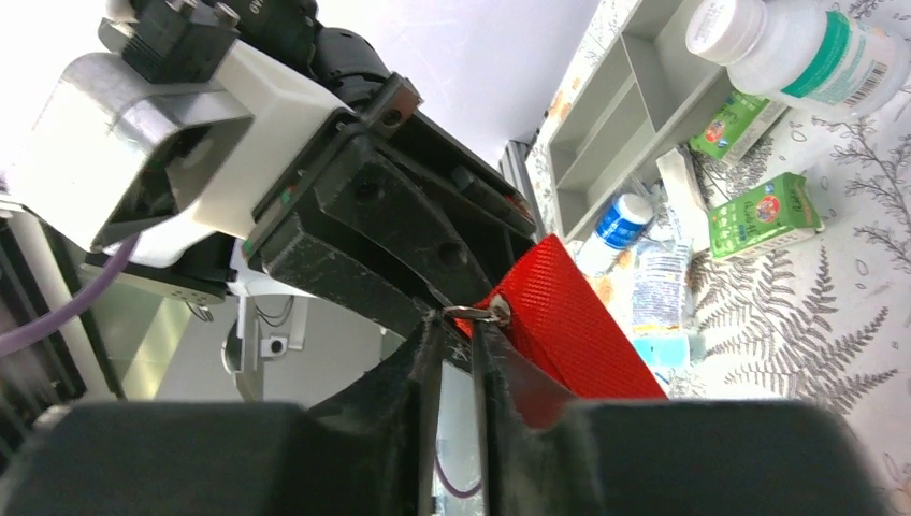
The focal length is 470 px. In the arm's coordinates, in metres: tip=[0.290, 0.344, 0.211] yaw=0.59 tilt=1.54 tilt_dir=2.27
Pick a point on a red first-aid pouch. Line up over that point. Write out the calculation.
Red first-aid pouch: at (564, 333)
Going straight down, the gripper lands at: (909, 385)
Gap right in the picture: about 0.019 m (measured in the arm's xy plane; from this camera angle, the point appears left of the landing spot)
Gap up in the picture: about -0.009 m (measured in the arm's xy plane; from this camera angle, the point appears above the landing spot)
Picture right, in the arm's axes = (cos(yaw), sin(yaw)) = (cos(0.59), sin(0.59)) = (0.831, 0.556)
Picture up, in the arm's axes = (-sin(yaw), cos(yaw)) = (-0.556, 0.831)
Move = gap right * picture right + gap up * picture up = 0.019 * (0.831, 0.556) + (-0.009) * (-0.556, 0.831) = (0.021, 0.003) m
New position = tip + move = (0.290, 0.344) + (0.021, 0.003) = (0.311, 0.347) m
Distance to move = sqrt(0.021^2 + 0.003^2) = 0.021 m
Already lined up (within 0.02 m)? 0.021 >= 0.02, so no
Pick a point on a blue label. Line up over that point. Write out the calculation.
Blue label: at (618, 231)
Going straight down, the gripper lands at: (909, 385)
Gap right in the picture: about -0.124 m
Gap up in the picture: about 0.169 m
Picture right, in the arm's axes = (cos(yaw), sin(yaw)) = (cos(0.59), sin(0.59)) = (0.831, 0.556)
Picture up, in the arm's axes = (-sin(yaw), cos(yaw)) = (-0.556, 0.831)
Move = gap right * picture right + gap up * picture up = -0.124 * (0.831, 0.556) + 0.169 * (-0.556, 0.831) = (-0.197, 0.071) m
New position = tip + move = (0.290, 0.344) + (-0.197, 0.071) = (0.093, 0.415) m
Distance to move = sqrt((-0.197)^2 + 0.071^2) = 0.209 m
Already lined up (within 0.02 m)? 0.209 >= 0.02, so no
